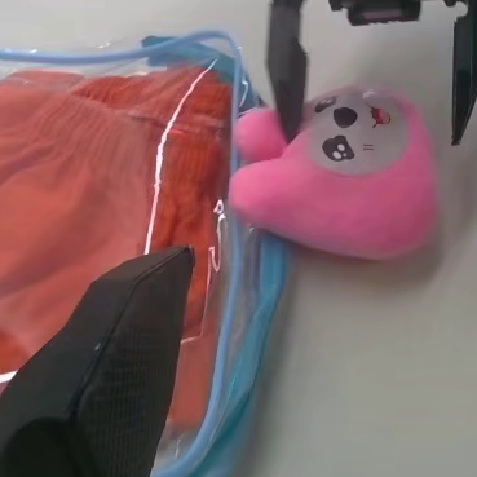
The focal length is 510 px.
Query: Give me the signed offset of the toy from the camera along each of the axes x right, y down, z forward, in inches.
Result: (0.6, -0.6, 8.7)
